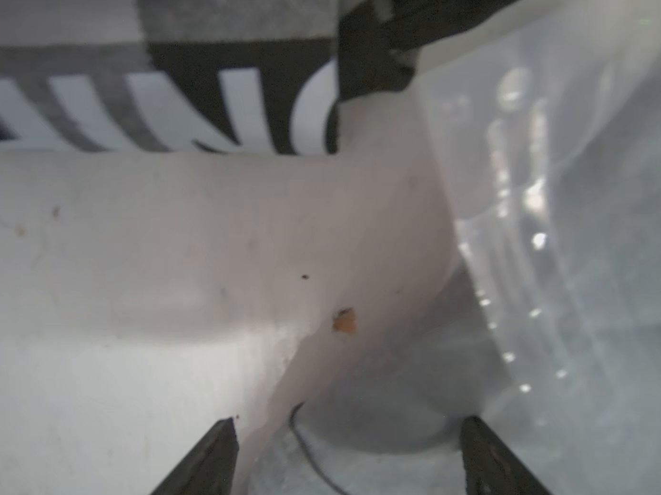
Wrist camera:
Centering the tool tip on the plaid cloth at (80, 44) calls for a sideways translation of 1.8 in to the left.
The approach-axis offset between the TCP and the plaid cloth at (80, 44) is 0.3 in.
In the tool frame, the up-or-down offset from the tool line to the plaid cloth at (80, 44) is 3.6 in up.
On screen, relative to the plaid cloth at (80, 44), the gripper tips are lower.
